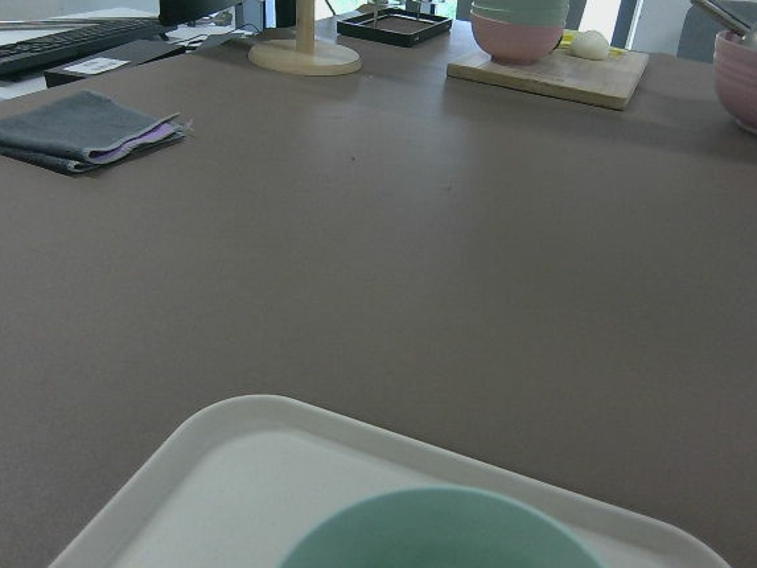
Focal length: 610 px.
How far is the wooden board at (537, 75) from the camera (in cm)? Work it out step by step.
True size ~ 25.8 cm
Endpoints: (447, 70), (636, 81)
Size in the image = sqrt((636 - 447)**2 + (81 - 70)**2) = 189 px
Distance = focal length * true size / size in the image = 610 * 25.8 / 189 = 83.3 cm
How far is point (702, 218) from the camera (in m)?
0.500
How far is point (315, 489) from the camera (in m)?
0.239
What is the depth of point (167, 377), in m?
0.288
